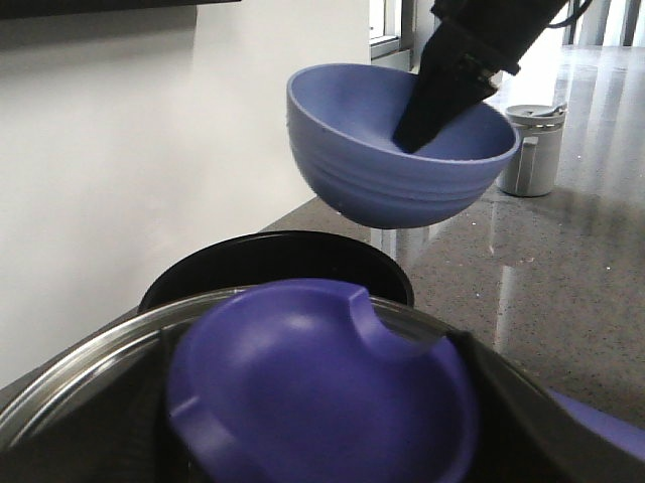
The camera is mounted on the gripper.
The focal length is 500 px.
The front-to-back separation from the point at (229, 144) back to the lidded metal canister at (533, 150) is 110 millimeters.
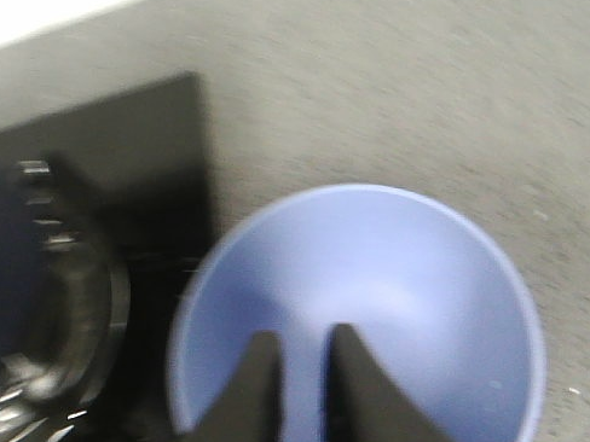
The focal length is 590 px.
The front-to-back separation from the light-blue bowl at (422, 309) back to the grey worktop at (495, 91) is 66 millimeters.
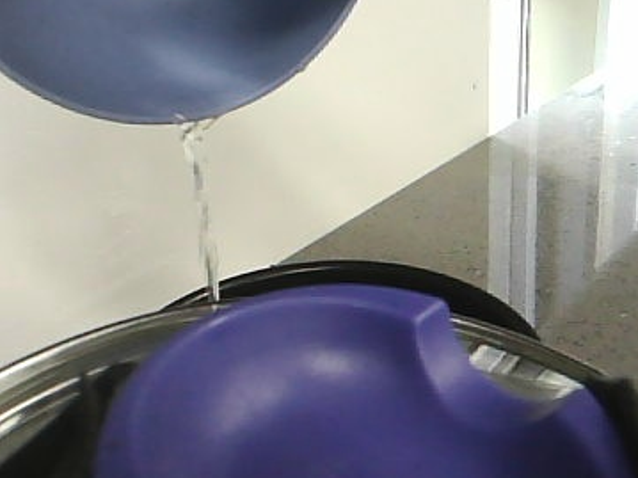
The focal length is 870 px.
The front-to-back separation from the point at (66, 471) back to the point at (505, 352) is 110 millimeters.
